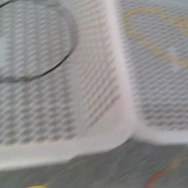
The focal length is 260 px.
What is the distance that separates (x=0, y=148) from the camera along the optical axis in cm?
20.0

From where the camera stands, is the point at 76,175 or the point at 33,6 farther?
the point at 33,6

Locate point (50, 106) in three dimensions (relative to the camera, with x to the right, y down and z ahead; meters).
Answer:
(-0.052, 0.015, 0.329)

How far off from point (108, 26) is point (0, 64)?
0.508ft

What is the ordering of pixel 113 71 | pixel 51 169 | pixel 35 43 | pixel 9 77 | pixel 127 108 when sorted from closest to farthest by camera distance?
pixel 127 108
pixel 113 71
pixel 51 169
pixel 9 77
pixel 35 43

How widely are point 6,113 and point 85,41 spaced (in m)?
0.13

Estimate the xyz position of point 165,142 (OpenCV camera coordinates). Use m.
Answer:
(0.065, 0.044, 0.228)

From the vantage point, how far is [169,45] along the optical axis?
1.384ft

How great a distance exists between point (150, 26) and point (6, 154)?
1.078 feet

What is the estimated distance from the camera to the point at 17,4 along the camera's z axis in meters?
0.40

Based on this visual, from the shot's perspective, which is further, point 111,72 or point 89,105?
point 89,105

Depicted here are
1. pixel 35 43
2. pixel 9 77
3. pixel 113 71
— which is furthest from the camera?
pixel 35 43

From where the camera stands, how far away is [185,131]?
0.23m

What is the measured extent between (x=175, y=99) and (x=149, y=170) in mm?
114

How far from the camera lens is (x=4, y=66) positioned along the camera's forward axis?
348 mm

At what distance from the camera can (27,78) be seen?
1.129 ft

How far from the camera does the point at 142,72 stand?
384mm

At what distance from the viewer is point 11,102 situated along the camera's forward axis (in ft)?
1.07

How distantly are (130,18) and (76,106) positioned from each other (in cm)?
19.5

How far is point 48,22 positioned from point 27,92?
119mm

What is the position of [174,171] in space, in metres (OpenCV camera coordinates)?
(0.104, 0.101, 0.321)

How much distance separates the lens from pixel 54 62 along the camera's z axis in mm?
362
